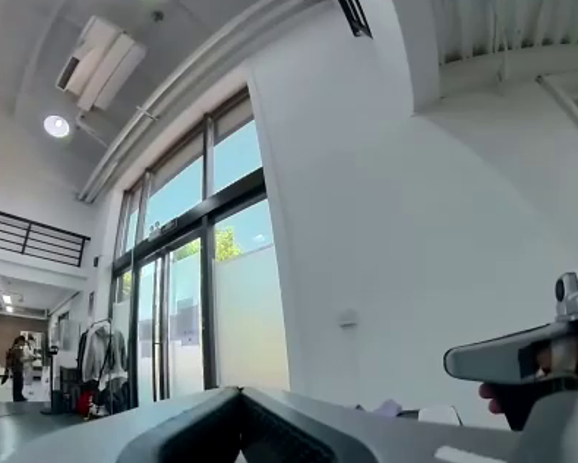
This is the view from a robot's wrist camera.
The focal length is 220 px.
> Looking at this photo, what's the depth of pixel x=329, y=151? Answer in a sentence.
The estimated depth of pixel x=329, y=151 from the camera is 157.7 cm.
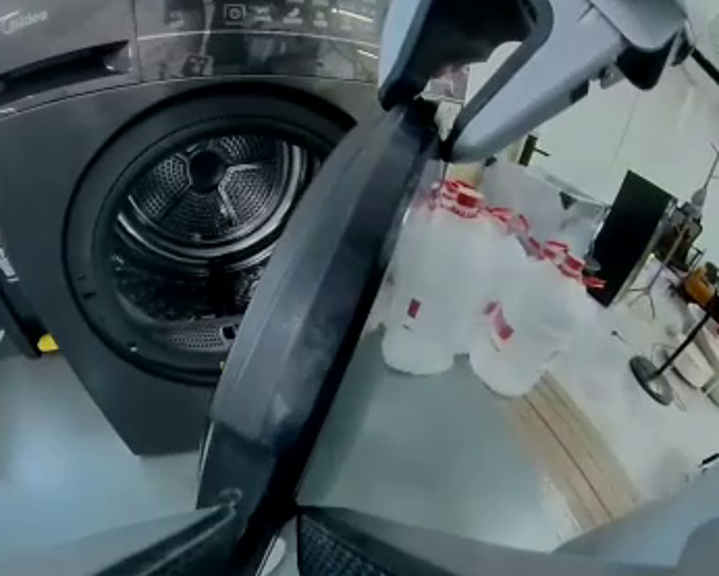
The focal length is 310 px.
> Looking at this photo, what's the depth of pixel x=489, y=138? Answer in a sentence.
The estimated depth of pixel x=489, y=138 from the camera is 15.0 cm.
